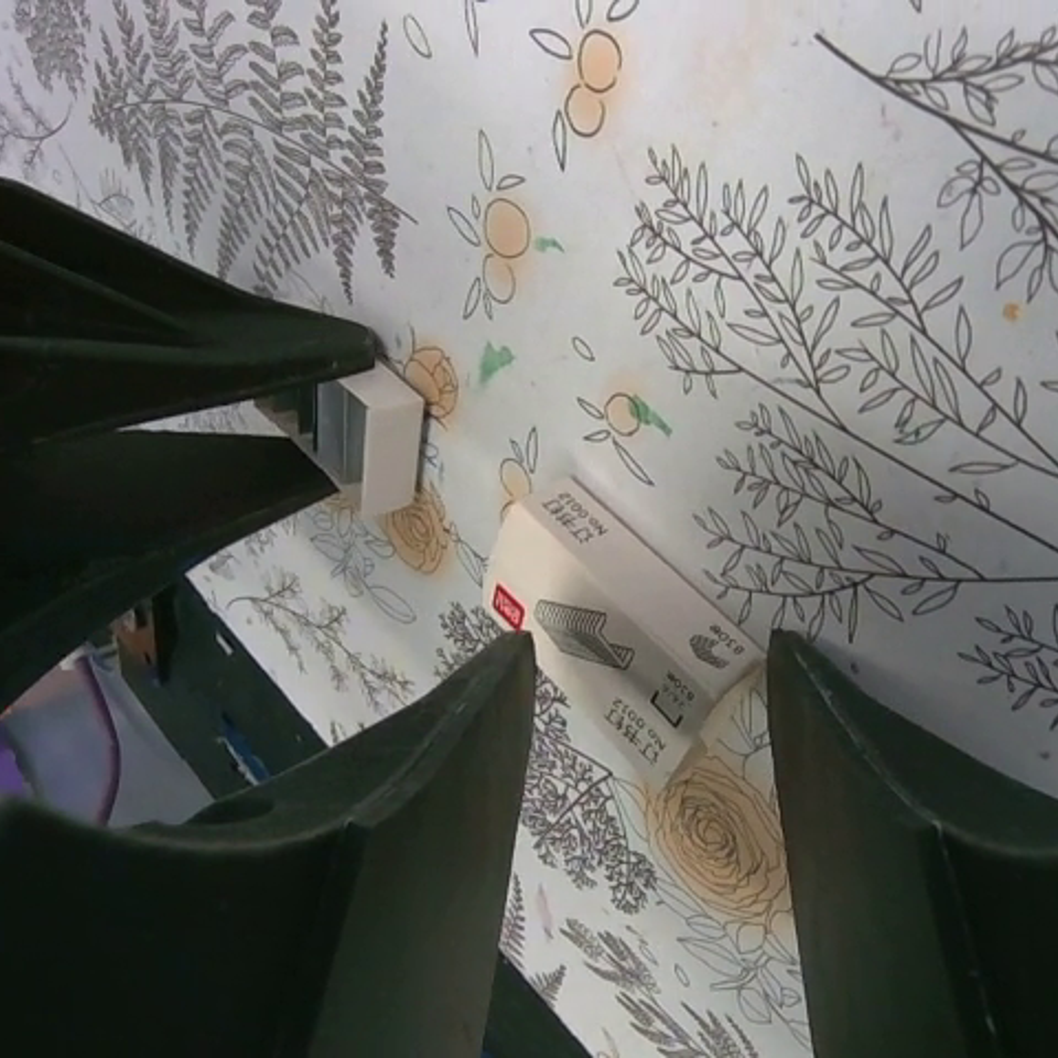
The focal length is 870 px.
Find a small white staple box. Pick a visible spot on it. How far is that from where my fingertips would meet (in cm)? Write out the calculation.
Where the fingertips would meet: at (649, 650), depth ≈ 14.9 cm
Small white staple box: at (635, 649), depth ≈ 15.4 cm
Forward = object depth - fingertip depth = 15.4 - 14.9 = 0.5 cm
Right of the fingertips ≈ -0.2 cm
Down from the fingertips ≈ 0.0 cm
Straight-line distance = sqrt(forward^2 + right^2 + down^2) = sqrt(0.5^2 + (-0.2)^2 + 0.0^2) = 0.5 cm
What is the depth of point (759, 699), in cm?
16.0
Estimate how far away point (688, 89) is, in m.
0.131
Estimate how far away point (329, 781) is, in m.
0.082
